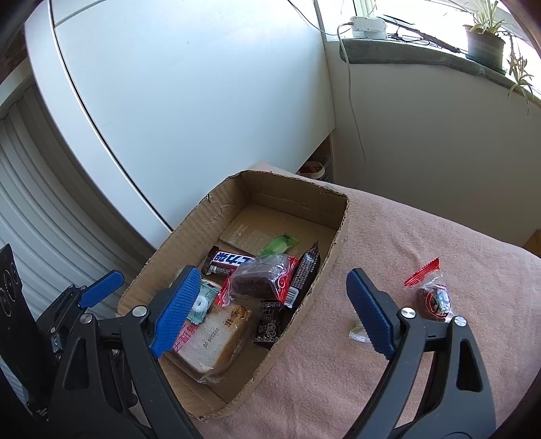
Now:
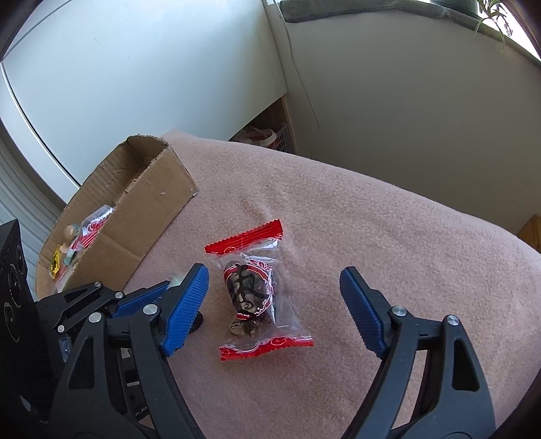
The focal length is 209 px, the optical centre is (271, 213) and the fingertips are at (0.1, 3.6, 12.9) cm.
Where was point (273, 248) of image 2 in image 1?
[439, 278]
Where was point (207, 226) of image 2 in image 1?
[375, 266]
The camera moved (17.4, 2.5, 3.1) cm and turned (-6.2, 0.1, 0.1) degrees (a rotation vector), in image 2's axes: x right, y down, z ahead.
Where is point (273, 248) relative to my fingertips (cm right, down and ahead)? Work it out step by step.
In image 1: (439, 278)
Lens distortion: too large to triangulate
Depth by eye ≈ 13.6 cm
Right of the camera = (x − centre x) × depth ÷ focal length = (273 − 271) × 13.6 ÷ 209 = 0.1 cm
Down from the camera = (y − centre y) × depth ÷ focal length = (248 − 213) × 13.6 ÷ 209 = 2.3 cm
From the fingertips = (right, down, depth) − fingertips = (0.1, 2.3, 13.6) − (0.1, 3.6, 12.9) = (0.0, -1.3, 0.7) cm
Would the fingertips close on that exact spot? maybe
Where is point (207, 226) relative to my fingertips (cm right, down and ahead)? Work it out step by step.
In image 1: (375, 266)
Lens distortion: too large to triangulate
Depth by eye ≈ 18.3 cm
Right of the camera ≈ -5.8 cm
Down from the camera ≈ 1.2 cm
From the fingertips = (right, down, depth) − fingertips = (-5.8, 1.2, 18.3) − (0.1, 3.6, 12.9) = (-5.9, -2.4, 5.4) cm
Would the fingertips close on that exact spot? no
